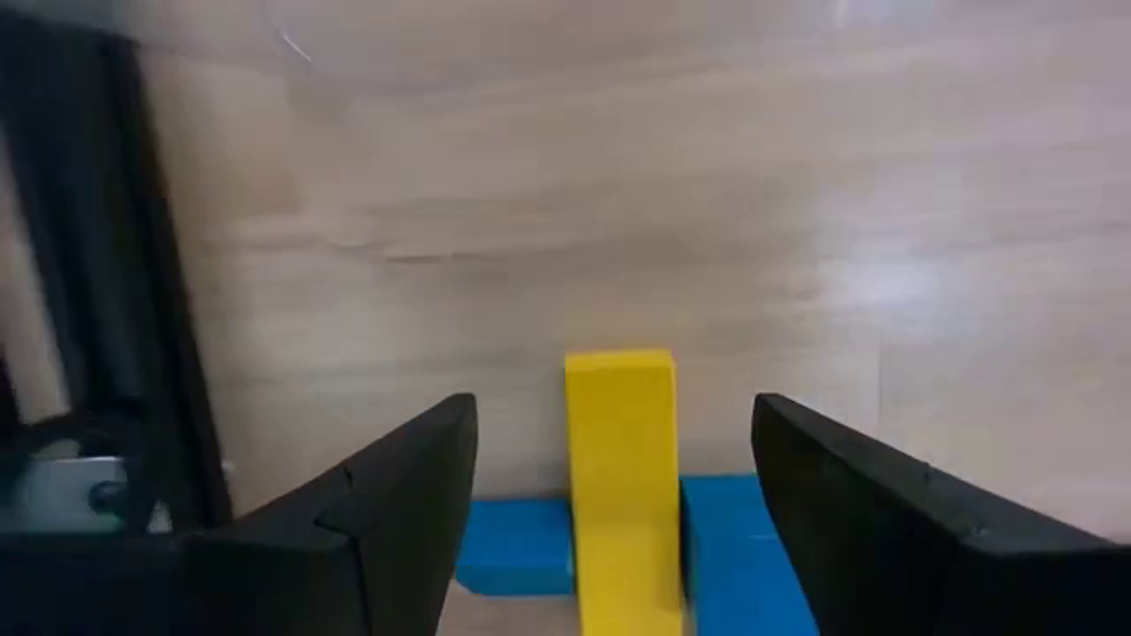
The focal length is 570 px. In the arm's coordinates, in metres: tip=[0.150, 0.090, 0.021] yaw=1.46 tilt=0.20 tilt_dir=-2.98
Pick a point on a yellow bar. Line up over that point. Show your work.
Yellow bar: at (619, 467)
Spot straight below the gripper: (620, 398)
Error right in the picture ≈ 0.000 m
Error up in the picture ≈ -0.016 m
Picture right, in the arm's axes = (cos(yaw), sin(yaw)) = (cos(1.46), sin(1.46)) = (0.111, 0.994)
Picture up, in the arm's axes = (-sin(yaw), cos(yaw)) = (-0.994, 0.111)
Move = error right · picture right + error up · picture up = 0.000 · (0.111, 0.994) + (-0.016) · (-0.994, 0.111) = (0.016, -0.002) m
Target = tip + move = (0.150, 0.090) + (0.016, -0.002) = (0.166, 0.088) m
Length of the move = √(0.016² + (-0.002)²) = 0.016 m
Lined up to begin with (within 0.02 m)? 0.016 < 0.02, so yes
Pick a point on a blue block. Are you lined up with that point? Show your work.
Blue block: at (743, 564)
Spot straight below the gripper: (620, 398)
Error right in the picture ≈ 0.025 m
Error up in the picture ≈ -0.031 m
Picture right, in the arm's axes = (cos(yaw), sin(yaw)) = (cos(1.46), sin(1.46)) = (0.111, 0.994)
Picture up, in the arm's axes = (-sin(yaw), cos(yaw)) = (-0.994, 0.111)
Move = error right · picture right + error up · picture up = 0.025 · (0.111, 0.994) + (-0.031) · (-0.994, 0.111) = (0.034, 0.021) m
Target = tip + move = (0.150, 0.090) + (0.034, 0.021) = (0.184, 0.111) m
Length of the move = √(0.034² + 0.021²) = 0.040 m
Lined up (within 0.02 m)? 0.040 ≥ 0.02, so no
